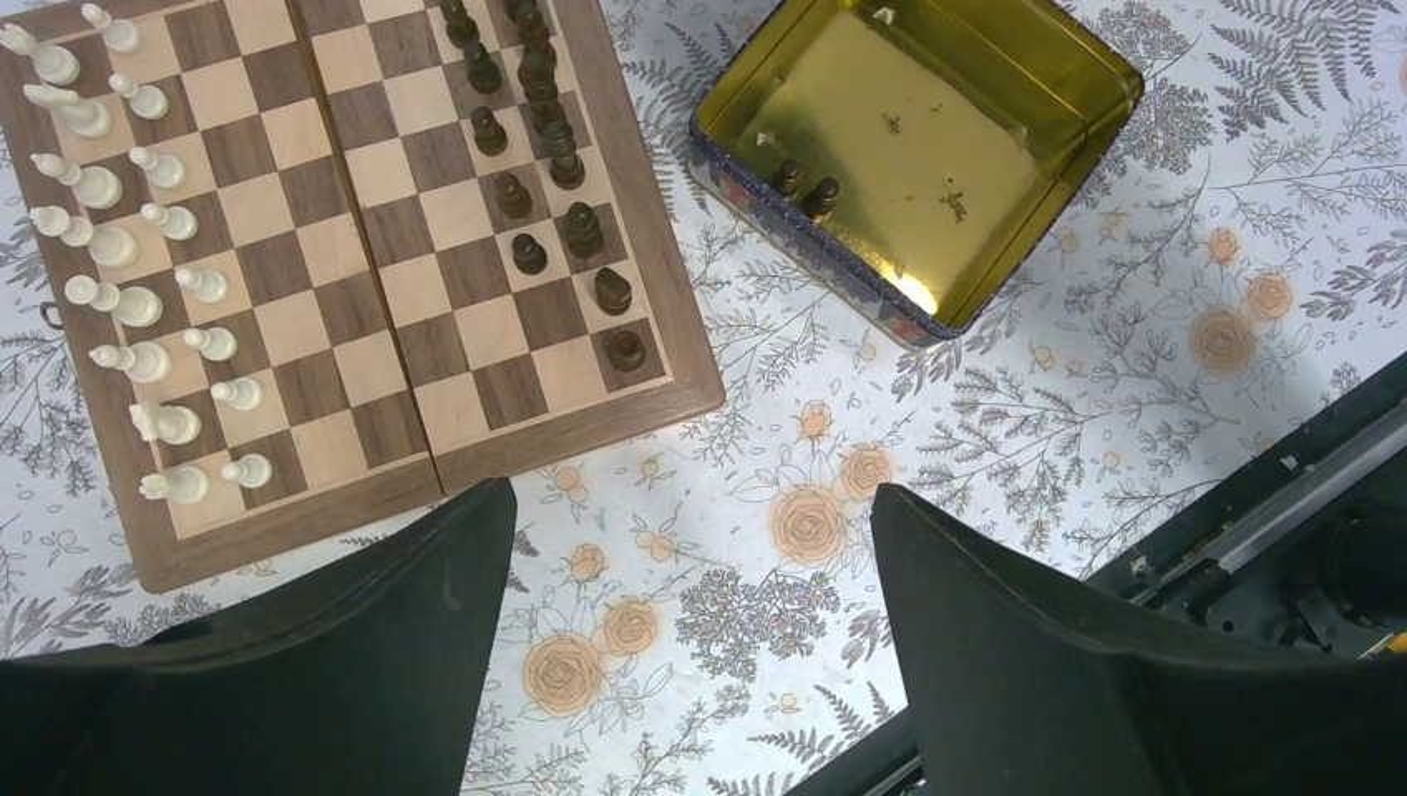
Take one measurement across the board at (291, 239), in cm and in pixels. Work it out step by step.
Actual span: about 28.7 cm
Edge pixels: (60, 312), (637, 132)
Apparent span = sqrt((637 - 60)^2 + (312 - 132)^2) = 604 px
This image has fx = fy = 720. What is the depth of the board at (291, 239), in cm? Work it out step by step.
Depth = focal length * actual span / apparent span = 720 * 28.7 / 604 = 34.2 cm
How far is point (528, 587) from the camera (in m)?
0.362
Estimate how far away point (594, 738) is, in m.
0.358
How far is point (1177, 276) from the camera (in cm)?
40.3
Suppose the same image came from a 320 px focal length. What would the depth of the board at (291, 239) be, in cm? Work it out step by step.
Depth = focal length * actual span / apparent span = 320 * 28.7 / 604 = 15.2 cm
